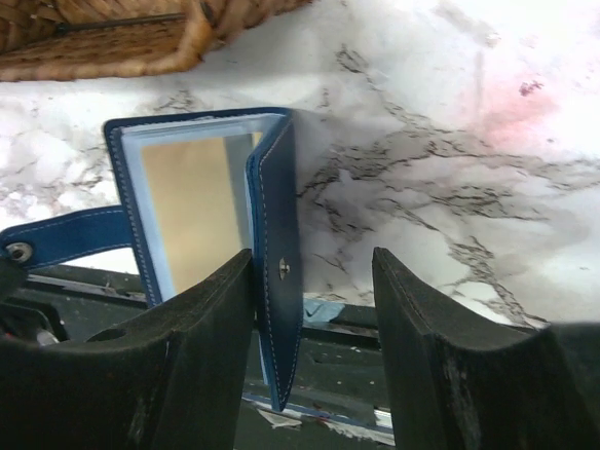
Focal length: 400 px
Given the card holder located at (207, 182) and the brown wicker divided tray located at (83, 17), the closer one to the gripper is the card holder.
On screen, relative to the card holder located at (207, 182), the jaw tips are lower.
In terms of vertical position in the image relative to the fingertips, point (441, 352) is further down.
